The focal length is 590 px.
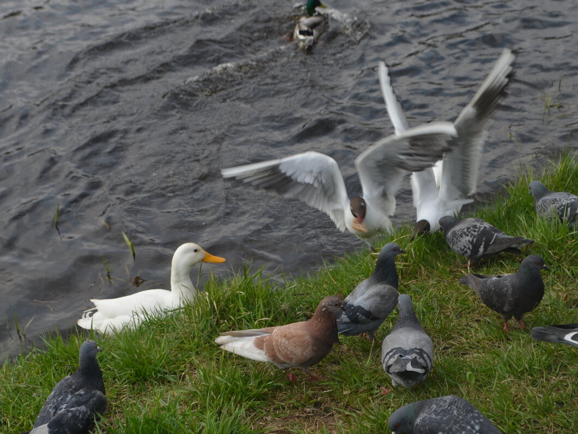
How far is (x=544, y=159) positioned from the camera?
7.44 meters

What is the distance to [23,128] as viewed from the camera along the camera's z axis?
29.8 feet

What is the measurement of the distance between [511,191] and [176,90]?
6007mm

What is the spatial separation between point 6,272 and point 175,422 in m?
4.66

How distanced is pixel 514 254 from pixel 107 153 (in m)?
6.10

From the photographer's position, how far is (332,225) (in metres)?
7.32

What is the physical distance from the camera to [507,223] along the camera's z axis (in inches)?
198

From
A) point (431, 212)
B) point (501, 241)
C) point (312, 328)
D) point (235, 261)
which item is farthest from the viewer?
point (235, 261)

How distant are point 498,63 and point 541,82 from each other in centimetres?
494

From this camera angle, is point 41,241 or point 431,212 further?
point 41,241

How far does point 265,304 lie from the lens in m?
4.09

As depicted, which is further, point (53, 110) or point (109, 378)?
point (53, 110)

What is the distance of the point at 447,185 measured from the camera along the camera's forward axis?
5.49 m

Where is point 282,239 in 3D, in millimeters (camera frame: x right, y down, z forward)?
(-75, 268, 7127)

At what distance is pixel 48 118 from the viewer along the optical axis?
9.23 m

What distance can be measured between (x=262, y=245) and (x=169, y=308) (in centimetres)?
219

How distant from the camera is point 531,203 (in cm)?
523

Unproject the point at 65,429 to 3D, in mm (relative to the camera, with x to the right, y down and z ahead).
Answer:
(-1156, 1096, 3087)

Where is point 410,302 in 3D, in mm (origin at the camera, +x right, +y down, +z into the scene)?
(755, 530, 3676)

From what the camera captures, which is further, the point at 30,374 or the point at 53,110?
the point at 53,110

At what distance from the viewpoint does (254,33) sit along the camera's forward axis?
36.4 feet

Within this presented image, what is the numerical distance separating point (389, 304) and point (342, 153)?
15.7ft

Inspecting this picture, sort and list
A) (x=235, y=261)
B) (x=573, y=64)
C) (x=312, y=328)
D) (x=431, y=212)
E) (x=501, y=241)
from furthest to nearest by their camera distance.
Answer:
(x=573, y=64) > (x=235, y=261) > (x=431, y=212) > (x=501, y=241) > (x=312, y=328)
